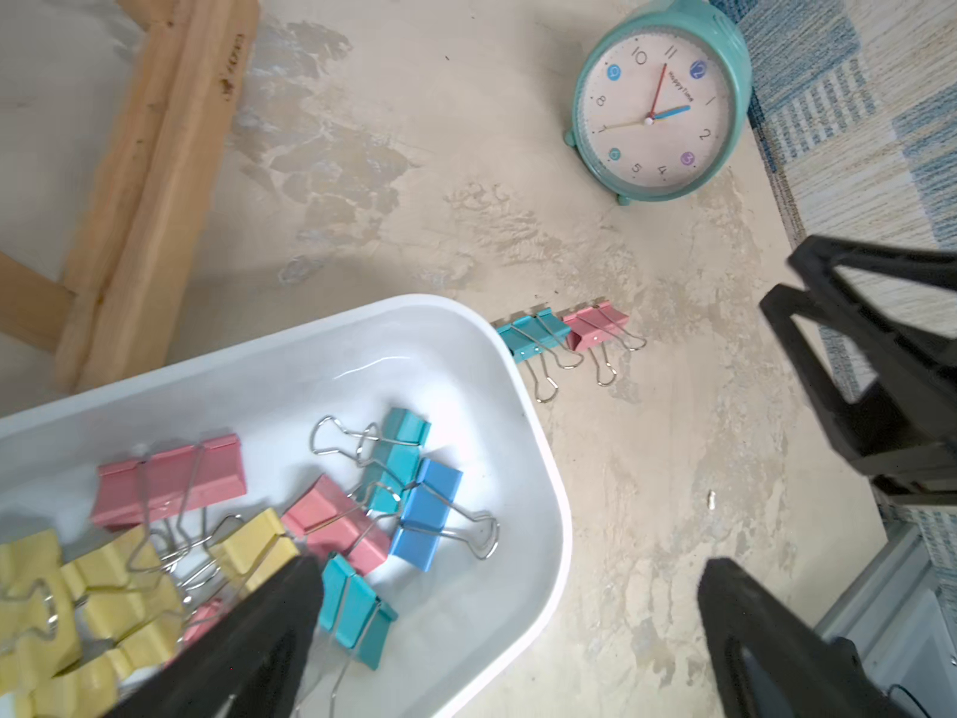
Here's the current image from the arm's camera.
Treated as a south-up map, would the wooden easel lie to the south of the blue clip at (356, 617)?
yes

Which way, left or right in the image, would the blue clip be shoved if the wooden easel were pushed straight into it?
right

Would telling the robot to swing its gripper rightward in the camera frame send it away from it or toward it, with respect to the wooden easel?
away from it

If a tag for the gripper must sit beside it facing the blue clip, should it go on the gripper's right or left side?
left

